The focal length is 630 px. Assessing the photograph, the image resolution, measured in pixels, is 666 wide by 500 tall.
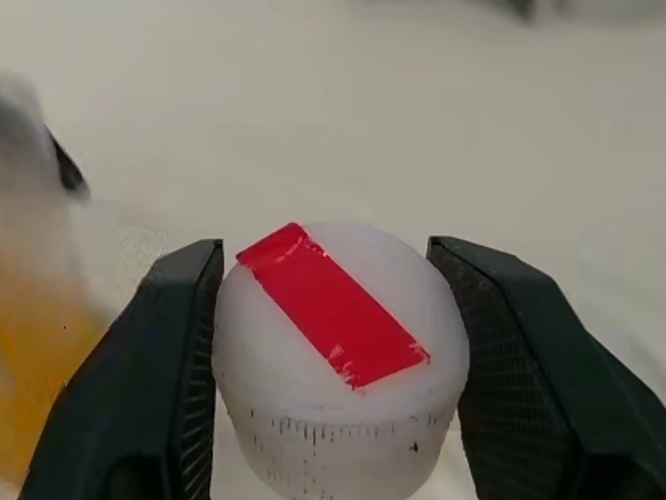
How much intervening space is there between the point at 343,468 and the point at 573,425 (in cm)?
2.9

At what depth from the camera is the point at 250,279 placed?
0.086m

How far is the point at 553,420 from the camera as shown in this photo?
65 millimetres

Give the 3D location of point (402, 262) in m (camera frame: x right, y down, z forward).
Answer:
(0.009, 0.001, 0.089)

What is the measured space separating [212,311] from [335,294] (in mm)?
16

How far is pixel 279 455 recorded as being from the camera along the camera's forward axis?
0.082 meters

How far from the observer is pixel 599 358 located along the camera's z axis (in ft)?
0.229

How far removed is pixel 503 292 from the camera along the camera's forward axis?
78mm

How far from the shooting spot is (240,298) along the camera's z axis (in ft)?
0.276

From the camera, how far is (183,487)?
2.41 inches

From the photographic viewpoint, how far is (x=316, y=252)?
0.088m

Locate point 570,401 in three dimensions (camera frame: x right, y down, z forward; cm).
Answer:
(2.3, 1.5, 6.5)

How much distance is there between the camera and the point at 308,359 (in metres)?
0.077

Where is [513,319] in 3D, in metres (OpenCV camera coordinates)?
(0.020, 0.008, 0.074)
